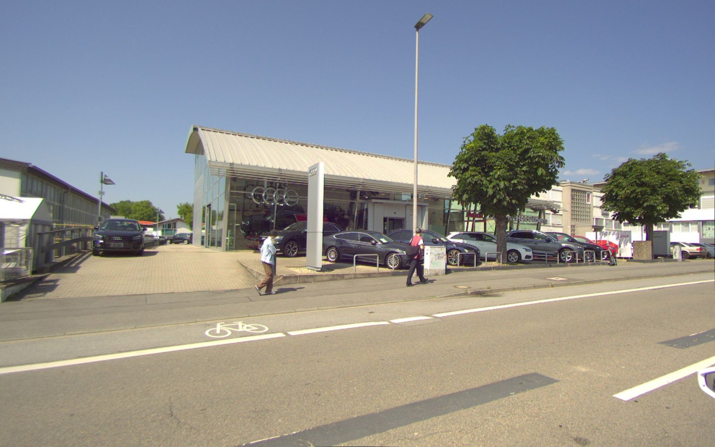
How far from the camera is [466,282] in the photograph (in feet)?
38.6

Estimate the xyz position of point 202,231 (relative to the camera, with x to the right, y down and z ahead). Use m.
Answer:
(-11.37, 0.33, 26.43)

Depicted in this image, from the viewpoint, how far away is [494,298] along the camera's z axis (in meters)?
9.13

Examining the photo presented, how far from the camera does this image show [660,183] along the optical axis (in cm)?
2318

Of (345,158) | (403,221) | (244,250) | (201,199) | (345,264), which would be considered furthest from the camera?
(201,199)

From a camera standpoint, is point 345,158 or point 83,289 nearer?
point 83,289

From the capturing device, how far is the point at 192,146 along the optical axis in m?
36.8

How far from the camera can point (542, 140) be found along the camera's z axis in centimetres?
1608

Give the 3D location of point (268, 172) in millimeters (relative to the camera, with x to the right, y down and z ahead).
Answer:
(-4914, -2761, 19702)

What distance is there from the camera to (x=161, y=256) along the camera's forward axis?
15.2m

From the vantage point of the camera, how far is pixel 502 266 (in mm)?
16081

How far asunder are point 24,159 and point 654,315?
25093 mm

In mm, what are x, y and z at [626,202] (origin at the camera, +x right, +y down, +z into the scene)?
(17095, -1454, 23494)

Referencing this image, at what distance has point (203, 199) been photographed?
26.5 meters

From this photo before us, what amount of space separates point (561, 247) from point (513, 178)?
22.3 ft

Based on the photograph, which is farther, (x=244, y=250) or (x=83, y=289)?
(x=244, y=250)

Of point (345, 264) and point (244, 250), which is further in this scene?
point (244, 250)

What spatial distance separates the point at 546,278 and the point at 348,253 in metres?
7.57

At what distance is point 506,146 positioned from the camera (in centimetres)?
1623

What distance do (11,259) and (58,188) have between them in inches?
769

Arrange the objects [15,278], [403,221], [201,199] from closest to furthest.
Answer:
[15,278], [403,221], [201,199]

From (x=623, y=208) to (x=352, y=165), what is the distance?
1797cm

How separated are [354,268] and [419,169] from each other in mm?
16000
